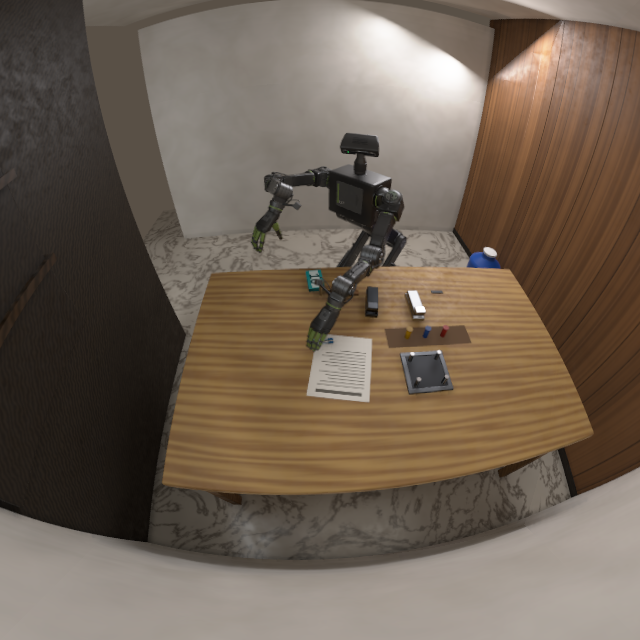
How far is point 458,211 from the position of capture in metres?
2.879

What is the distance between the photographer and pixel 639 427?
83.0 centimetres

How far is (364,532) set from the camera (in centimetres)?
126.8

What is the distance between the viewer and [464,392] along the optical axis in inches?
40.20

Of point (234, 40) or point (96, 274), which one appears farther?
point (234, 40)

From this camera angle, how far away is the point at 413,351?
115.1 cm

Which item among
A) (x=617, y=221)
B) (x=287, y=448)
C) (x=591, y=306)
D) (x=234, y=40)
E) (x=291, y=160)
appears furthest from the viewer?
(x=291, y=160)

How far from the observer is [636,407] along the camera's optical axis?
874 mm

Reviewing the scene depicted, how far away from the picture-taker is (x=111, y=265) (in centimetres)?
119.4

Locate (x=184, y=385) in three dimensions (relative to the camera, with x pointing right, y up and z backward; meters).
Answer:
(-0.512, -0.248, -1.048)

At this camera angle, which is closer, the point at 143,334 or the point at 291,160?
the point at 143,334

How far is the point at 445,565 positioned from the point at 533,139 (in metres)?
2.450

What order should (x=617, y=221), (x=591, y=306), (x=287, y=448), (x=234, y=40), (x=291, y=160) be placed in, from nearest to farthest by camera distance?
(x=287, y=448), (x=617, y=221), (x=591, y=306), (x=234, y=40), (x=291, y=160)

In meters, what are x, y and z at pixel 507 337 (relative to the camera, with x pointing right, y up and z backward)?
(0.848, -0.079, -1.188)

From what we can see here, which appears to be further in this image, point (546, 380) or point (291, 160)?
point (291, 160)

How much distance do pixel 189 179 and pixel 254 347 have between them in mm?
2210

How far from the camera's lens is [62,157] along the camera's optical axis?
0.748m

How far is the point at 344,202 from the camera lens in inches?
57.55

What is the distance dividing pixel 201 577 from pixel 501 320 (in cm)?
149.3

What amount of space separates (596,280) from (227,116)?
2.936m

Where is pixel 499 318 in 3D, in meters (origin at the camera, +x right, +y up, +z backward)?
(0.852, 0.007, -1.263)

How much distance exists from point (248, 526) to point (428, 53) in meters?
3.511

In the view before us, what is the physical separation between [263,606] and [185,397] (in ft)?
2.746
